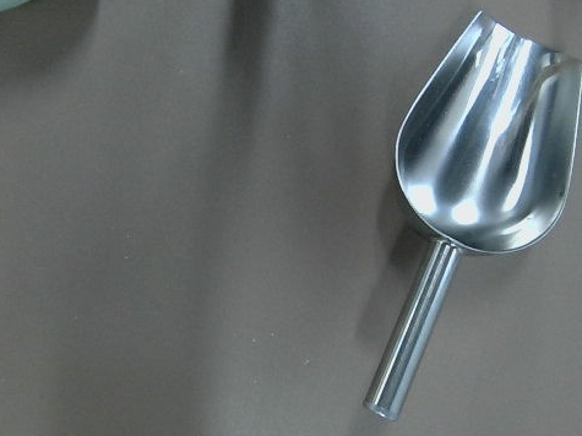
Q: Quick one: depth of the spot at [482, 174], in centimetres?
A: 31.4 centimetres.
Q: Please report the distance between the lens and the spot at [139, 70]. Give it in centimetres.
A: 33.6 centimetres.
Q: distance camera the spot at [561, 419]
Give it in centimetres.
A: 32.9 centimetres.
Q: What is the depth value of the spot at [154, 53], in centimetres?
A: 33.7 centimetres.
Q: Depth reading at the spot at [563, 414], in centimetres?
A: 33.0 centimetres.
